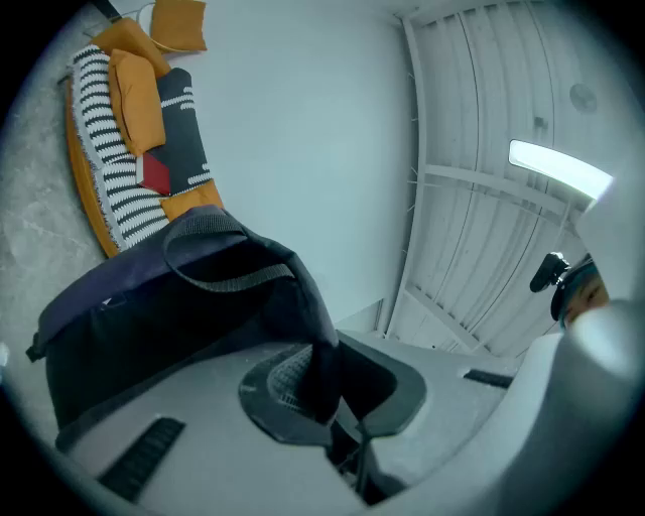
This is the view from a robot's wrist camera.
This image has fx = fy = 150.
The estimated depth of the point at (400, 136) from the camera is 130 cm.
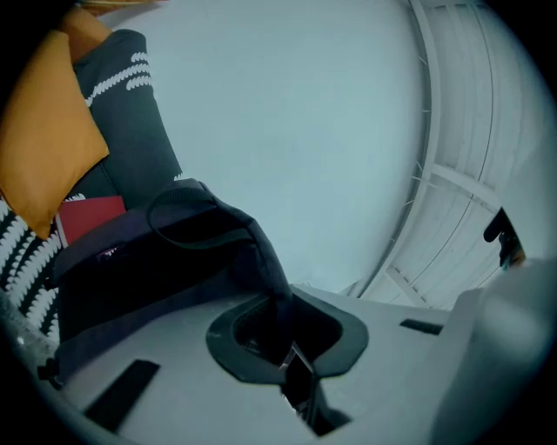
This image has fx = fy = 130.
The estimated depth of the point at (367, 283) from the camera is 255 cm.
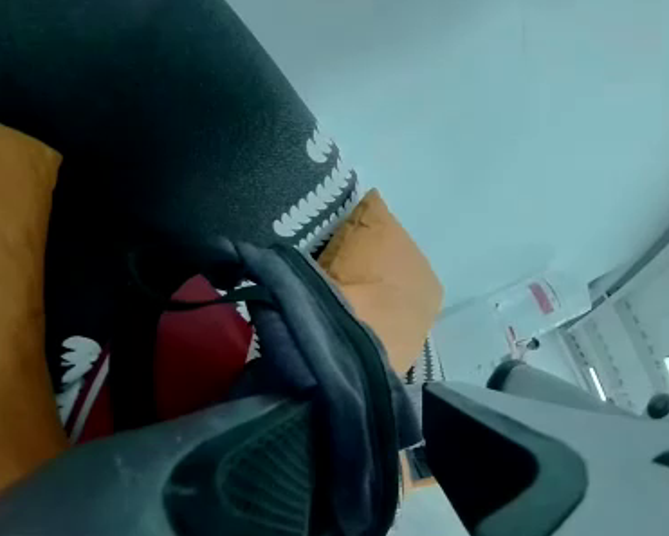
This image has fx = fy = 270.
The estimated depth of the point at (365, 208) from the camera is 45 cm.
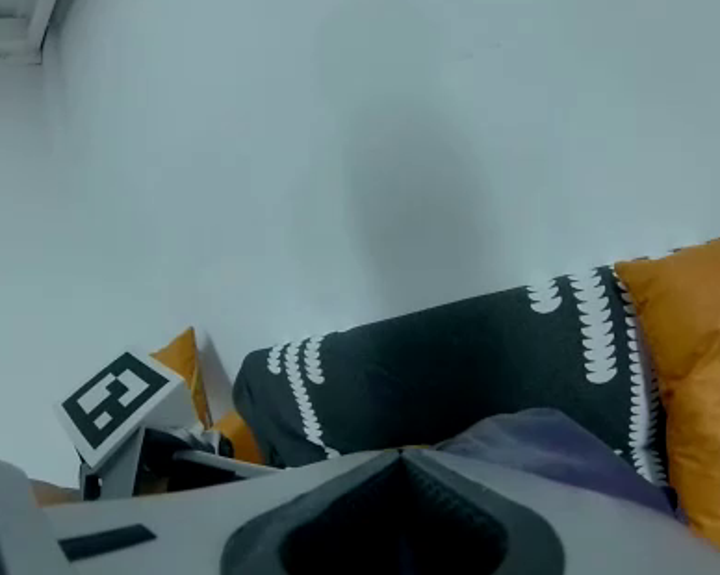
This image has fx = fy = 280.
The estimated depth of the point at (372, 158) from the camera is 46 cm.
